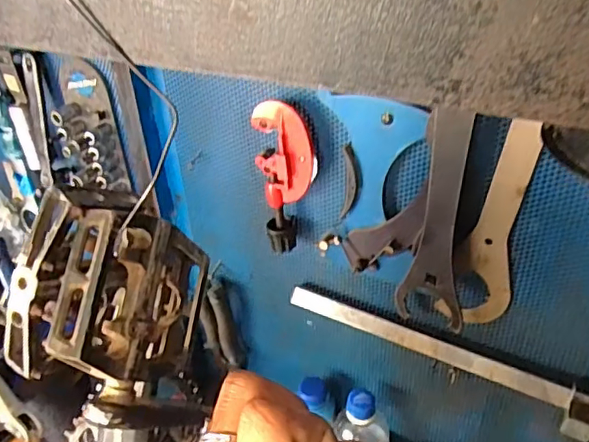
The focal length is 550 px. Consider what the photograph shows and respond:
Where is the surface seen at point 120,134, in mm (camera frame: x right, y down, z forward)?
(-194, -96, 608)

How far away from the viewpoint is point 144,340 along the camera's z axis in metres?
0.307

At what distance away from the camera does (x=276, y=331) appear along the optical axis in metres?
0.674

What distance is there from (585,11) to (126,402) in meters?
0.273

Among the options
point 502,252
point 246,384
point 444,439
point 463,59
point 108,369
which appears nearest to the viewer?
point 463,59

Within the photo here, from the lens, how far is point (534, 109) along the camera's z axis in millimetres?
167

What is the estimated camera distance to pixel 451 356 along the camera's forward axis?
511 mm

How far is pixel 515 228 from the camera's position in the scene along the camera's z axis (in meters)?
0.440

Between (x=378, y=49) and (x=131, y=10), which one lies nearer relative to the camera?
(x=378, y=49)

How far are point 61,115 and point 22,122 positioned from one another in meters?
0.092

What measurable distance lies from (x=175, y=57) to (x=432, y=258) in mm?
305

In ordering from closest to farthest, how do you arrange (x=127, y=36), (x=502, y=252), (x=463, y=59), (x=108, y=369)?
(x=463, y=59), (x=127, y=36), (x=108, y=369), (x=502, y=252)

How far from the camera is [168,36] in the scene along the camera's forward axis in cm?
22.4

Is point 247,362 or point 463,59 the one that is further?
point 247,362

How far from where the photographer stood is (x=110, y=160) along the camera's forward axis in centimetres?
62.7

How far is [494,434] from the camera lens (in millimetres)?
568

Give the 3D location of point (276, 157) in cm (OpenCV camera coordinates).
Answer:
(-1.6, -5.6, 48.3)

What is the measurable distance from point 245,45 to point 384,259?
1.077 ft

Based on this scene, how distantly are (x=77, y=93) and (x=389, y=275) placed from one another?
394mm

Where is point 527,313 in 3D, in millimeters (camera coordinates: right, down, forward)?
(203, 80, 477)

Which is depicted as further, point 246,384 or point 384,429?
point 384,429

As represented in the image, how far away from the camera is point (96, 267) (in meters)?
0.274
